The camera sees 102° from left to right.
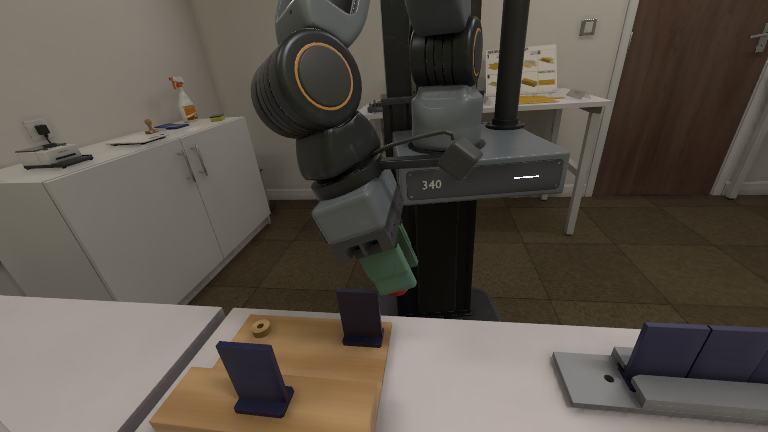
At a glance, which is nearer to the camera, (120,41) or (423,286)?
(423,286)

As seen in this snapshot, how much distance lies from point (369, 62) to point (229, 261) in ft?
5.41

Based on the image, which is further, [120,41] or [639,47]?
[639,47]

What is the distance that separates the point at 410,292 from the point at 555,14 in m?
2.00

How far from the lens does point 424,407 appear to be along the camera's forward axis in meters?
0.32

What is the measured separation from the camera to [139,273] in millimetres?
1333

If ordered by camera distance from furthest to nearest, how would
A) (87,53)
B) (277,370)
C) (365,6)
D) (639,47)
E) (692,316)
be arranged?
1. (639,47)
2. (87,53)
3. (692,316)
4. (277,370)
5. (365,6)

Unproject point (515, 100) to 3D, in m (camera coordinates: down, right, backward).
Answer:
(-0.262, 0.299, -0.710)

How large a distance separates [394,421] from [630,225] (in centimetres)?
230.0

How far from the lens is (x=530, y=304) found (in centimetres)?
145.6

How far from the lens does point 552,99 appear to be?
5.557 ft

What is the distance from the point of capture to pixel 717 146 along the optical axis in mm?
2138

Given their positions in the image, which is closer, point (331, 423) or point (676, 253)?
point (331, 423)

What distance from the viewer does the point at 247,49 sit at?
2.30 metres

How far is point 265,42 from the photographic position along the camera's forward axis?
2258 mm

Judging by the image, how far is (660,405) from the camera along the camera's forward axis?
291 mm

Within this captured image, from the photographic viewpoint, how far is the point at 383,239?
253 mm

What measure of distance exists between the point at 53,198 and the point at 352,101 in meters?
1.34

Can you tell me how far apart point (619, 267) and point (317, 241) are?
69.13 inches

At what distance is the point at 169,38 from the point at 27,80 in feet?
3.02

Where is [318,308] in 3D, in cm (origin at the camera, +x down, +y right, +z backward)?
(45.6, -32.3, -154.1)

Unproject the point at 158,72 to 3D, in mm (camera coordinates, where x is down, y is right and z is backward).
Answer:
(-898, -1411, -1956)

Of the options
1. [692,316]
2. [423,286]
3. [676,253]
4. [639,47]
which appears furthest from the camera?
[639,47]
